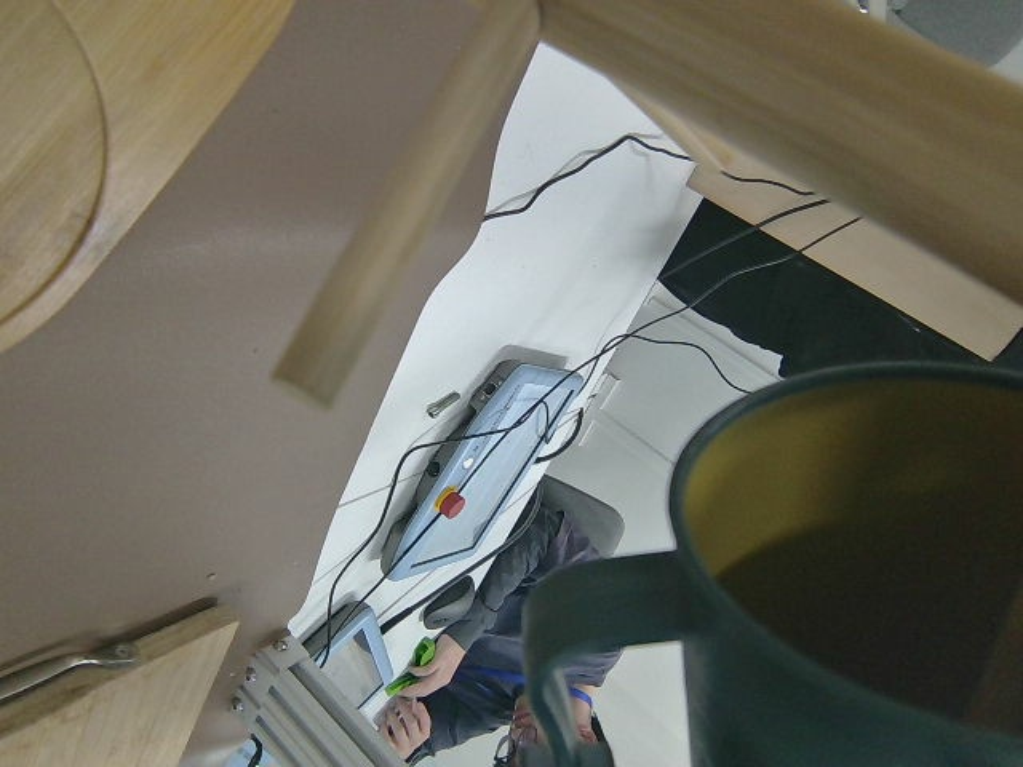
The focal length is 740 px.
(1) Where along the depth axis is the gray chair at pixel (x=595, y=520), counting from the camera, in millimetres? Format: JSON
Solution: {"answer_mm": 1541}
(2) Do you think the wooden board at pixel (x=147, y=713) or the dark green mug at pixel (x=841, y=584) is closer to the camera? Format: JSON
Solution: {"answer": "dark green mug"}
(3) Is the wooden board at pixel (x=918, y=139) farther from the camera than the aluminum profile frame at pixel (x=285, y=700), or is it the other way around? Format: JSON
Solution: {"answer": "aluminum profile frame"}
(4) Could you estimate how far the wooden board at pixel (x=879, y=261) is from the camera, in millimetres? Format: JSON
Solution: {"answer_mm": 824}
